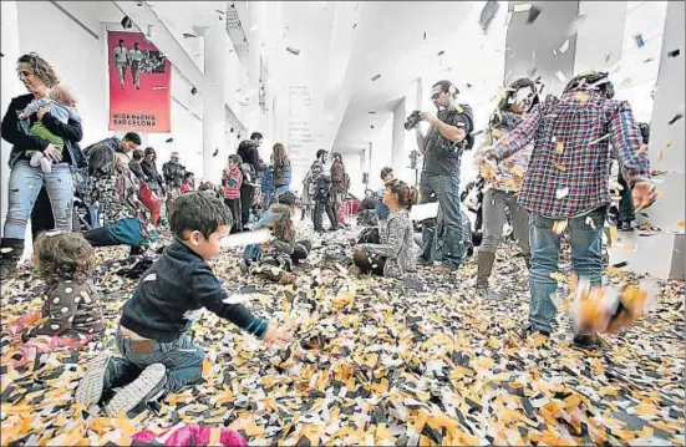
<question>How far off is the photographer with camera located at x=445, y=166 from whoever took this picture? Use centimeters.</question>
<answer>498.0 centimeters.</answer>
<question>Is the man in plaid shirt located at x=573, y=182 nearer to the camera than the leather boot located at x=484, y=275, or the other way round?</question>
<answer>The man in plaid shirt.</answer>
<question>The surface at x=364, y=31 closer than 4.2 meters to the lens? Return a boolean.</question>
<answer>True</answer>
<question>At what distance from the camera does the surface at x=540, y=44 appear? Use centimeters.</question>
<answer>250.9 centimeters.</answer>
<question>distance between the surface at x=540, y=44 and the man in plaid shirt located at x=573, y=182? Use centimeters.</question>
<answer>92.7 centimeters.</answer>
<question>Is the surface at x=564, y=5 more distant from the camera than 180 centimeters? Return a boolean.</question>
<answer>True</answer>
